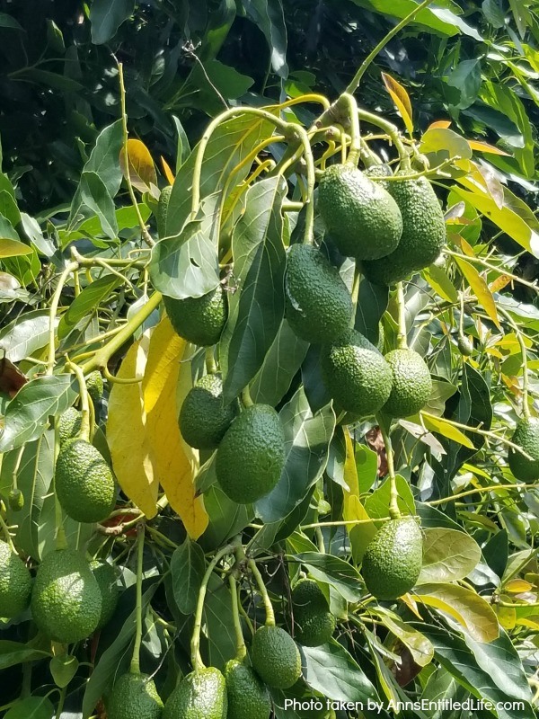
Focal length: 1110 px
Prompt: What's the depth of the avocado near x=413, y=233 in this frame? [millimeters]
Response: ~922 millimetres.

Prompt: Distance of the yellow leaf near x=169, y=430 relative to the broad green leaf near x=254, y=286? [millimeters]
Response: ~167 millimetres.

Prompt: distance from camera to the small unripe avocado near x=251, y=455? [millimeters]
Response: ~874 millimetres.

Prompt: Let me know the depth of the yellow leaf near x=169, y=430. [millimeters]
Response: ~996 millimetres.

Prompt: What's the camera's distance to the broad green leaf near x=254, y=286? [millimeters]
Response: ~916 millimetres.

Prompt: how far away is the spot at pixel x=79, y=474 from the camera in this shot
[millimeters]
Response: ~923 millimetres.

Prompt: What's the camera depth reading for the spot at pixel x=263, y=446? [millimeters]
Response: ~878 millimetres.

